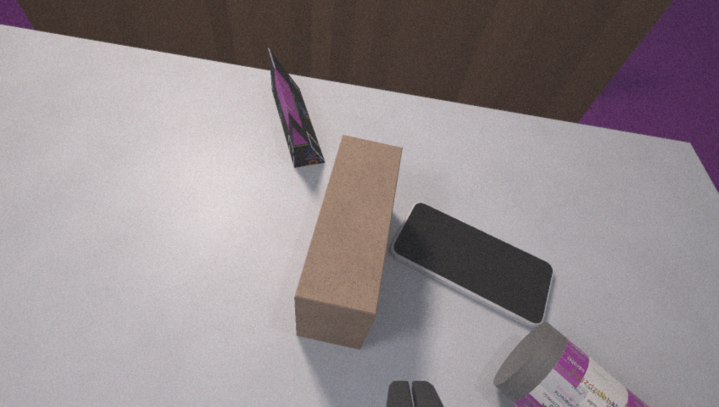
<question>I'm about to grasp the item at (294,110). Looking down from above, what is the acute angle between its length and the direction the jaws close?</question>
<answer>about 72°</answer>
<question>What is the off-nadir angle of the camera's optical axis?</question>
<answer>about 36°</answer>
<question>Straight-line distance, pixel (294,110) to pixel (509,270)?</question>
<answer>about 27.0 centimeters</answer>
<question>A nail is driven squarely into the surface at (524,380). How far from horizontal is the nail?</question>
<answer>about 37°</answer>
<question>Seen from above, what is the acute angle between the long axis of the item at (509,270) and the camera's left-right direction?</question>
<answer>about 27°</answer>
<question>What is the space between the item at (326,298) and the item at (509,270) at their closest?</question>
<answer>about 1.2 centimeters</answer>
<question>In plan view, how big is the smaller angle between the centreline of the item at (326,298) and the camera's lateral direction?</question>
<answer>about 80°</answer>
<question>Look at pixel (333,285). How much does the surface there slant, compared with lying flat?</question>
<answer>about 0°</answer>
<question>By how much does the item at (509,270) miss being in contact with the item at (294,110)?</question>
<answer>about 10.8 centimeters</answer>
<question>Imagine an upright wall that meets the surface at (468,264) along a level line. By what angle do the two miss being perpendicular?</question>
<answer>about 0°</answer>
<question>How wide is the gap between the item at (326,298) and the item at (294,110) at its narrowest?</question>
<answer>about 4.3 centimeters</answer>
